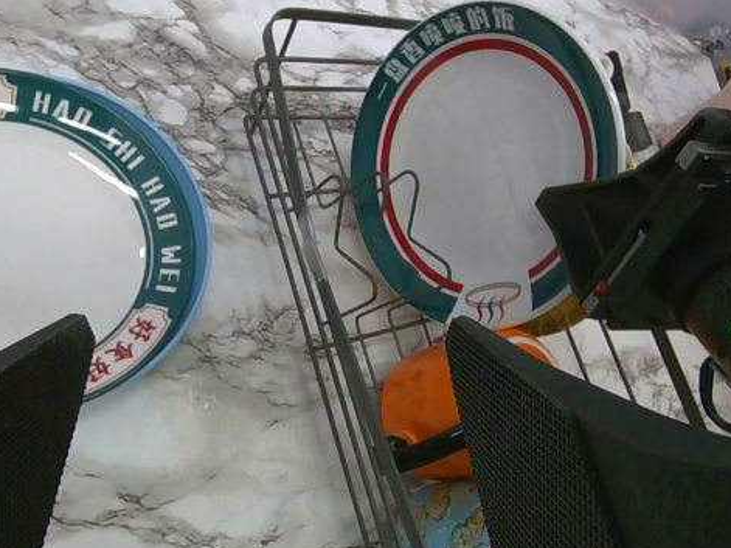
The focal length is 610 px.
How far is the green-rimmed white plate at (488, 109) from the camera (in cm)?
37.4
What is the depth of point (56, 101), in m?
0.37
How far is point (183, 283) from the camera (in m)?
0.37
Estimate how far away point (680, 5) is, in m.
0.85
